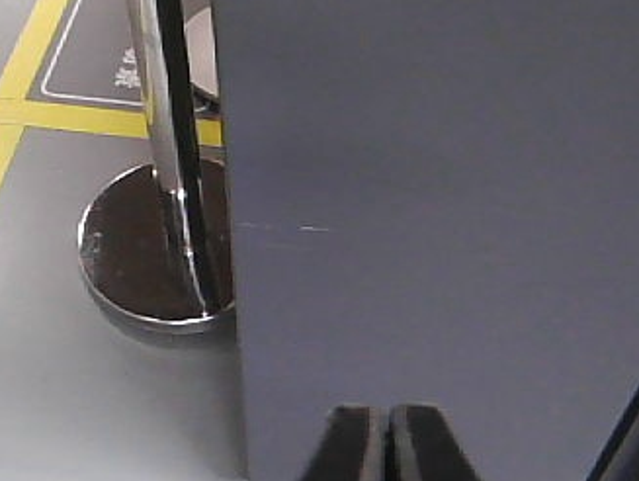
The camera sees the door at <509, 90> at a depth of 0.609 meters.
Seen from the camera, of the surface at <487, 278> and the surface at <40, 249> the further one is the surface at <40, 249>.
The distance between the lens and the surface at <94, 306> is 1.382 meters.
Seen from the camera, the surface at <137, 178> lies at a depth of 1.473 meters.
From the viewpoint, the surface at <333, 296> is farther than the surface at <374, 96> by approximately 0.180 meters.
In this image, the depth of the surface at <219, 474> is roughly 1.225 meters.
